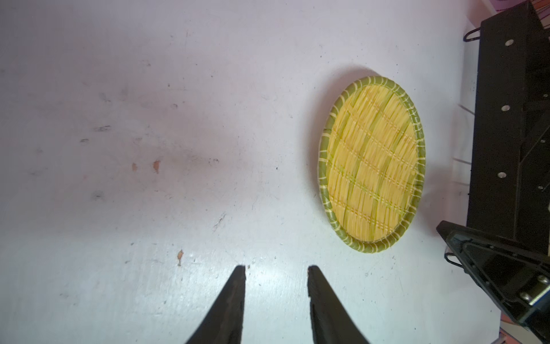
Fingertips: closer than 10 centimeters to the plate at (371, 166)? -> no
